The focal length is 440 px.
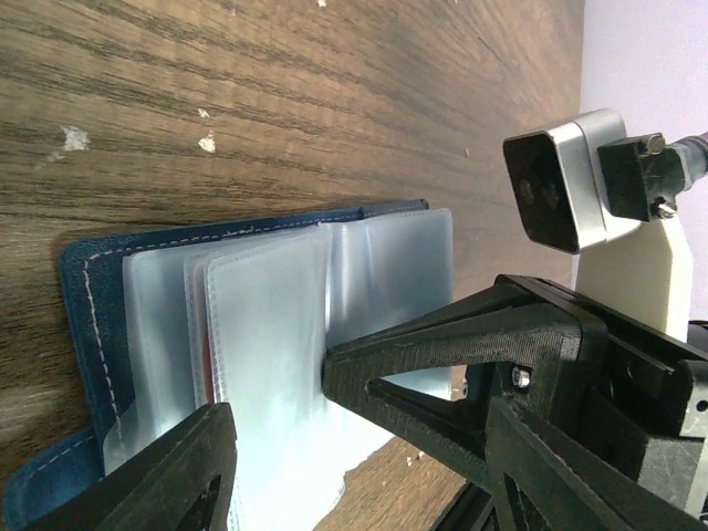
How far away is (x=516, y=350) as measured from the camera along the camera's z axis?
0.129 meters

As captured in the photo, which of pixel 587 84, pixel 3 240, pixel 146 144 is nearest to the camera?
pixel 3 240

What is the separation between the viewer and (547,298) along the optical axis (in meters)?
0.152

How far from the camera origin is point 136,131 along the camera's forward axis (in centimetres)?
10.0

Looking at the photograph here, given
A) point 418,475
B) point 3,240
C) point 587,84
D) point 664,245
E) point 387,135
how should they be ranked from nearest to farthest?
point 3,240
point 664,245
point 387,135
point 418,475
point 587,84

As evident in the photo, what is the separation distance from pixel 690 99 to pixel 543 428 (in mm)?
715

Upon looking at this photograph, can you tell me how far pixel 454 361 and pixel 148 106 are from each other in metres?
0.108

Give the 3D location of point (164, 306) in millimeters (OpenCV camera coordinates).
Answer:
(-45, 9, 100)

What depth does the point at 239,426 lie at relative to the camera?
0.364 ft

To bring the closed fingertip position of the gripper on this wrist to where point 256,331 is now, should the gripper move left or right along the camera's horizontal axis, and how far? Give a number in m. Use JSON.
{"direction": "left", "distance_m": 0.027}

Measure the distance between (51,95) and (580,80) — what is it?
0.691 metres

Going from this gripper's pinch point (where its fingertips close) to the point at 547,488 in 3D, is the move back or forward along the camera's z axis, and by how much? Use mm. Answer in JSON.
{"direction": "back", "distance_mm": 29}

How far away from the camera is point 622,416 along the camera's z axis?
0.386 feet

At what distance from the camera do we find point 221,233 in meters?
0.120

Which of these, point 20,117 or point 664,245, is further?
point 664,245

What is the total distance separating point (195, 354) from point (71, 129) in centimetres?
5.5

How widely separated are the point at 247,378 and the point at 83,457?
38 mm

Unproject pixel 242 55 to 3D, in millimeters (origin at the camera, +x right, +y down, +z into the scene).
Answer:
(-33, -61, 123)

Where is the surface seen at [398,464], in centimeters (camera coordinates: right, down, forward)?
(2.0, 9.9, 21.8)

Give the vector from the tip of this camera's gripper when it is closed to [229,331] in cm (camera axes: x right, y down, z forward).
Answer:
(-3.2, -2.0, 1.0)

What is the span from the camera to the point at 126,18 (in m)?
0.096

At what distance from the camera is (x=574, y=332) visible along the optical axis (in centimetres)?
12.6

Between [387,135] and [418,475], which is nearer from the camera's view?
[387,135]

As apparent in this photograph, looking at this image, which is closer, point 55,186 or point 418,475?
point 55,186

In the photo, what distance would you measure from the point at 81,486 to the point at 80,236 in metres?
0.053

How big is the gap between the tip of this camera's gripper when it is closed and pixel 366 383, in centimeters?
4.6

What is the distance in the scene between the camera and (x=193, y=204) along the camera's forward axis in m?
0.113
